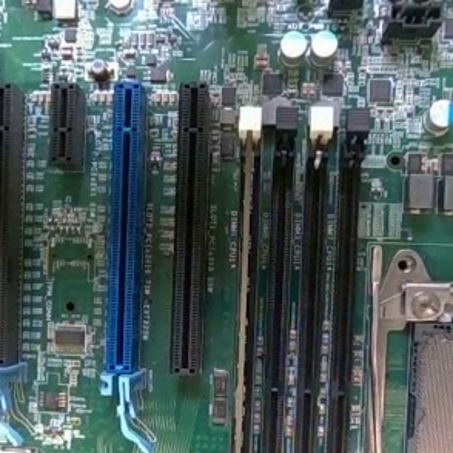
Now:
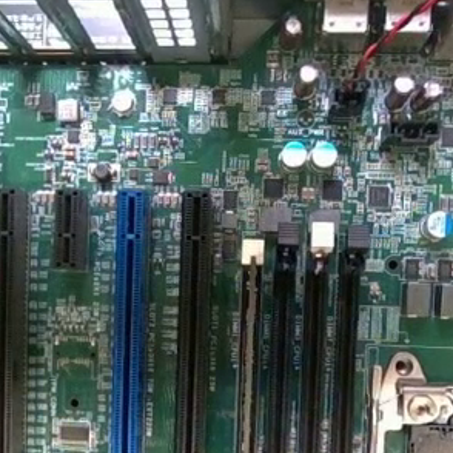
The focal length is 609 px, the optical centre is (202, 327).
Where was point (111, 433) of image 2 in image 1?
[107, 335]
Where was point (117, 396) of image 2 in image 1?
[113, 296]
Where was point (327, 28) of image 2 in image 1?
out of view
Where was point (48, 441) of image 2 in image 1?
[43, 346]
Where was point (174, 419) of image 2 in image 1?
[171, 322]
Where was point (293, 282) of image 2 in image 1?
[292, 179]
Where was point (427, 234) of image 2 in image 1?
[430, 127]
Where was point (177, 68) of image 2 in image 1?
out of view
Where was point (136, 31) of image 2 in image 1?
out of view
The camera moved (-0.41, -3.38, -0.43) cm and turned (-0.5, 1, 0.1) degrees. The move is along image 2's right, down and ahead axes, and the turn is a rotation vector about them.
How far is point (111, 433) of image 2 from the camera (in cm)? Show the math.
Match in image 1: (107, 335)
Lens distortion: small
With the camera's turn undone = (107, 335) rotated by (0.5, -1, -0.1) degrees = (96, 330)
Parallax in y = 330 - 433 = -103 px
Pixels from centre = 330 - 327 = 3 px
Depth = (focal length × move down - pixels from centre × move ahead) / parallax = (609 × (-3.38) - 3 × (-0.43)) / (-103) = (-2058.42 - (-1.29)) / (-103) = -2057.13 / (-103) = 20.0 cm
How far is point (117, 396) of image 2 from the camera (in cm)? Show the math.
Match in image 1: (113, 296)
Lens distortion: small
With the camera's turn undone = (113, 296) rotated by (0.5, -1, -0.1) degrees = (102, 291)
Parallax in y = 291 - 396 = -105 px
Pixels from centre = 291 - 327 = -36 px
Depth = (focal length × move down - pixels from centre × move ahead) / parallax = (609 × (-3.38) - (-36) × (-0.43)) / (-105) = (-2058.42 - 15.48) / (-105) = -2073.9 / (-105) = 19.8 cm
